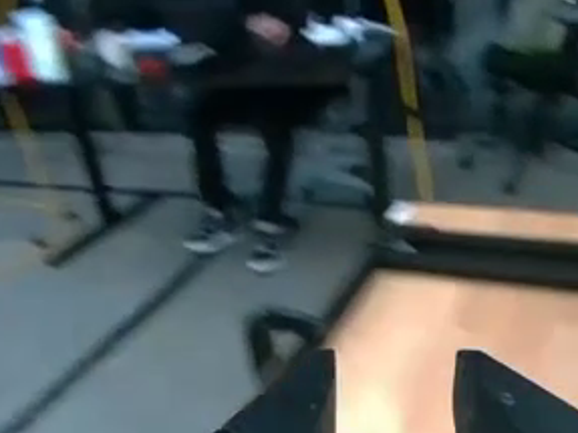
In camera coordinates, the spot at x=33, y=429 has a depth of 191 cm.
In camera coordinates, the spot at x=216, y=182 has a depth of 290 cm.
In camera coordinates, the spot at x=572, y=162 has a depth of 309 cm.
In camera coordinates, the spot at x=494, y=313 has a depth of 63 cm.
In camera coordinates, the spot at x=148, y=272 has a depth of 275 cm.
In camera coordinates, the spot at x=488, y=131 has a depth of 359 cm.
